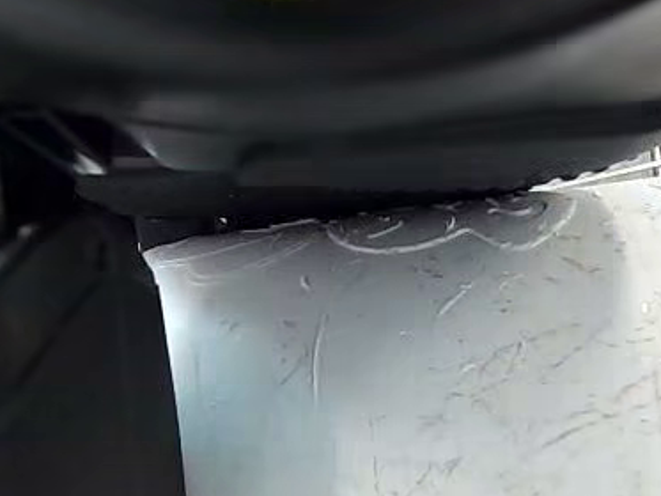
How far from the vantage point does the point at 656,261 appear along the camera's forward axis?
0.085 m

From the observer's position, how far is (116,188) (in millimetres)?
90

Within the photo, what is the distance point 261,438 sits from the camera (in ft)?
0.292

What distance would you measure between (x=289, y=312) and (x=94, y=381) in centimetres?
3.8

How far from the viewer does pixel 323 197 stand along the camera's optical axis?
0.294ft

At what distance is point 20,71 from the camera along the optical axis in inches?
1.98

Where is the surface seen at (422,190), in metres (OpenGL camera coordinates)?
(0.015, 0.009, -0.086)

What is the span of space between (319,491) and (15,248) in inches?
2.32

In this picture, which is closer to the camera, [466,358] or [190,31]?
[190,31]

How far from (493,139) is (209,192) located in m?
0.049

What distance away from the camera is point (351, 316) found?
0.091m

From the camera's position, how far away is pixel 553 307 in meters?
0.086

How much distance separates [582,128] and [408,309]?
0.039 metres

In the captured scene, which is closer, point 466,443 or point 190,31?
point 190,31

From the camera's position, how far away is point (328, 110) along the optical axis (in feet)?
0.190

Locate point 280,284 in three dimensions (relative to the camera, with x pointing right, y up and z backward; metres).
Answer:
(-0.009, -0.007, -0.095)

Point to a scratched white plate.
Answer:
[505, 420]
